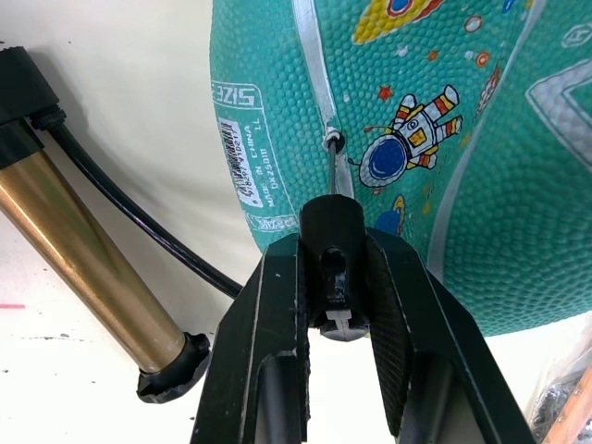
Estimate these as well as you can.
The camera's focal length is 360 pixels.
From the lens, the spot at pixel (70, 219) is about 6 inches away.
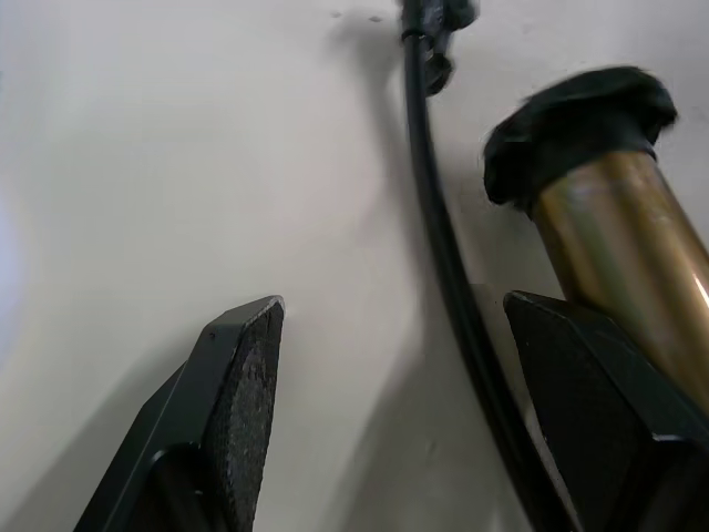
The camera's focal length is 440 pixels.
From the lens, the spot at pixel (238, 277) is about 4 inches away.
